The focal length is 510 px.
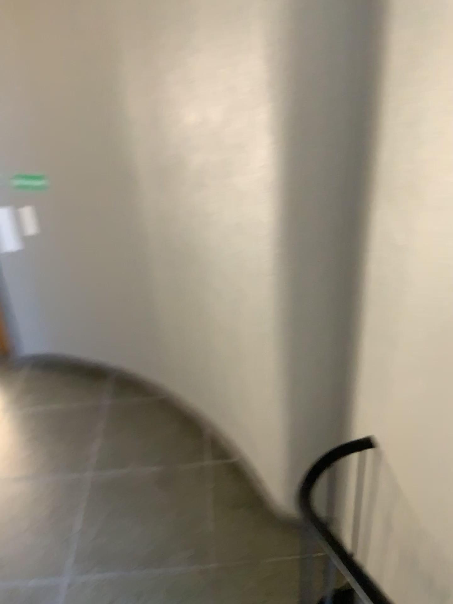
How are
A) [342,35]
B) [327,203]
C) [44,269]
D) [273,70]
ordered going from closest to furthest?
[342,35] → [273,70] → [327,203] → [44,269]

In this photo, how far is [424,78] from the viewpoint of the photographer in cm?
127

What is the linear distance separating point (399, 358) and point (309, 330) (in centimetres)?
61

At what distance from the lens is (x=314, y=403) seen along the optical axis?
7.60 feet

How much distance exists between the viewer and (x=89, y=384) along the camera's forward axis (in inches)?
152

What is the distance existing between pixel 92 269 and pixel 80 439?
1159 millimetres

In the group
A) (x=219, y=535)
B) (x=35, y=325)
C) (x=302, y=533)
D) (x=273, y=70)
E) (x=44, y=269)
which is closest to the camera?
(x=273, y=70)

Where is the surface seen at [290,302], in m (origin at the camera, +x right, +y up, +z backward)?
(0.27, -0.03, -2.14)

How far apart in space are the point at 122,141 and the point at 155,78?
1.65ft

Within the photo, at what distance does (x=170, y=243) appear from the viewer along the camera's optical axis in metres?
2.95

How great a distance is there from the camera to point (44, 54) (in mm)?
2996

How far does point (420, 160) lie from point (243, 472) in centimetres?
220

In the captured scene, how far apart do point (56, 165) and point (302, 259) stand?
206 centimetres

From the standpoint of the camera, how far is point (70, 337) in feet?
13.2

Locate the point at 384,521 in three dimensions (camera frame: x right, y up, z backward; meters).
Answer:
(0.57, -0.81, -1.82)

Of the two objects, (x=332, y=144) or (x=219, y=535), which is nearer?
(x=332, y=144)

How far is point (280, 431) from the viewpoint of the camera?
2.45 m

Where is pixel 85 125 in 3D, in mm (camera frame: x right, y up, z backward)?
(-847, 1027, -3049)

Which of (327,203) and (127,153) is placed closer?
(327,203)

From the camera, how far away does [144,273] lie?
10.8 ft

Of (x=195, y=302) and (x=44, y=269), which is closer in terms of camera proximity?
(x=195, y=302)

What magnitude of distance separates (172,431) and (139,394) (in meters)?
0.51

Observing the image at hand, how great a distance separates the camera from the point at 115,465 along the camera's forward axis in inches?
122
